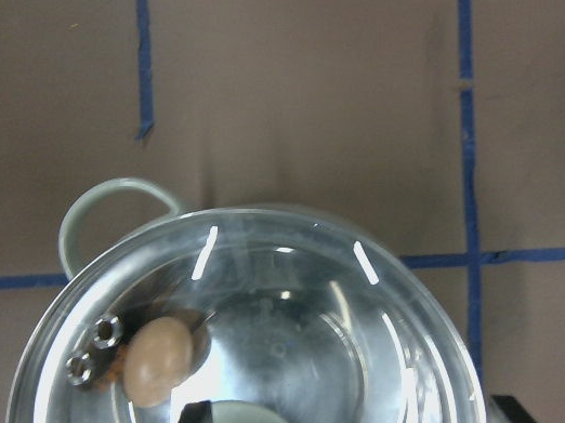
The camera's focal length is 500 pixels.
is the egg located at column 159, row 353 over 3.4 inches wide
no
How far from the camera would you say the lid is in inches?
13.6 inches
